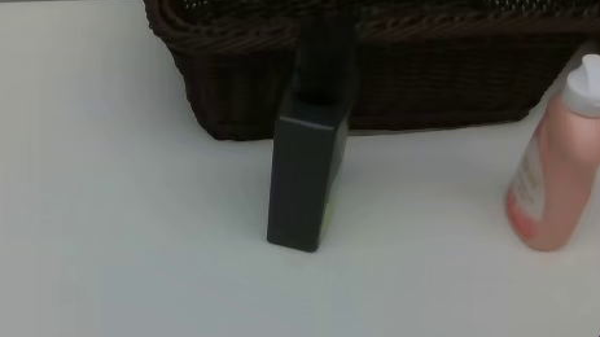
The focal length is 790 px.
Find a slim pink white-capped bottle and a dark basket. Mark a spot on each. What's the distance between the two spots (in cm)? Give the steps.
Slim pink white-capped bottle: at (573, 140), depth ~ 42.5 cm
Dark basket: at (474, 18), depth ~ 47.4 cm
Gap in the image plane ~ 8.7 cm
Depth gap = 47.4 - 42.5 = 4.9 cm
Total distance = sqrt(gap in the image plane**2 + depth gap**2) = sqrt(8.7**2 + 4.9**2) = 10.0 cm
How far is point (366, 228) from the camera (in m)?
0.499
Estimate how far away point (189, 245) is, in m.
0.488
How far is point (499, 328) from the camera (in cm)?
45.1
